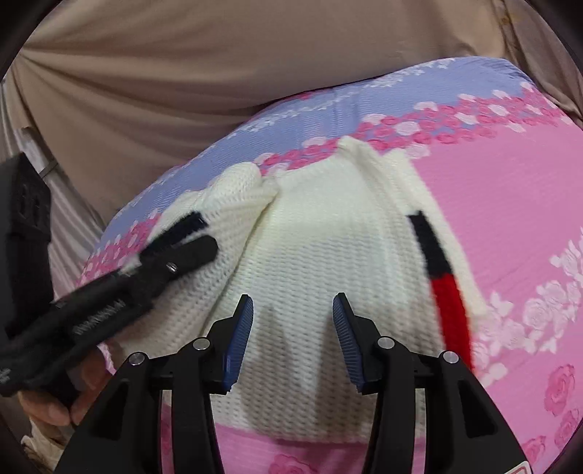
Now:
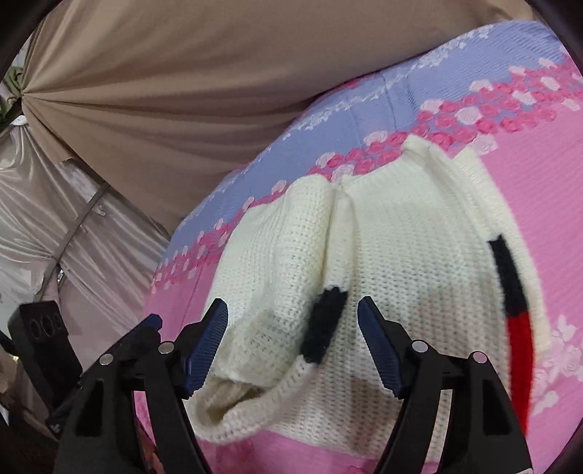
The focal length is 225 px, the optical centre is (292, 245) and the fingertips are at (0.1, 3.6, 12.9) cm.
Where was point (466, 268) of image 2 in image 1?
[386, 239]
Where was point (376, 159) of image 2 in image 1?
[310, 159]
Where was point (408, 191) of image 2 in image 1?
[336, 182]
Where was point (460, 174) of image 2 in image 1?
[387, 166]
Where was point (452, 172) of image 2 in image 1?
[379, 164]
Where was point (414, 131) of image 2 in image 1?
[351, 136]
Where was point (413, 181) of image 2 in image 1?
[342, 174]
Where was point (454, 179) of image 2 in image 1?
[381, 169]
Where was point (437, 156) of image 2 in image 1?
[367, 152]
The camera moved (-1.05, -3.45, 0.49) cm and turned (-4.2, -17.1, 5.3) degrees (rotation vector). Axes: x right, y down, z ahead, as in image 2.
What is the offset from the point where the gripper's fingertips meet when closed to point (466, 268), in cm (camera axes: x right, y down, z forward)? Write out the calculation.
Same point in image 1: (386, 239)
Lens distortion: too large to triangulate
Depth: about 11.0 cm
Right of the camera: about 11.0 cm
Down from the camera: about 1.4 cm
Offset = (right, down, depth) - fingertips = (11.0, 1.4, 11.0) - (0.1, 3.6, 12.9) = (10.9, -2.2, -1.9) cm
Between the fingers? no
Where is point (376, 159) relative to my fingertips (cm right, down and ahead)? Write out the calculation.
Same point in image 1: (310, 159)
Lens distortion: too large to triangulate
Depth: about 26.0 cm
Right of the camera: about 10.7 cm
Down from the camera: about -11.0 cm
Offset = (right, down, depth) - fingertips = (10.7, -11.0, 26.0) - (0.1, 3.6, 12.9) = (10.6, -14.6, 13.1) cm
Between the fingers? no
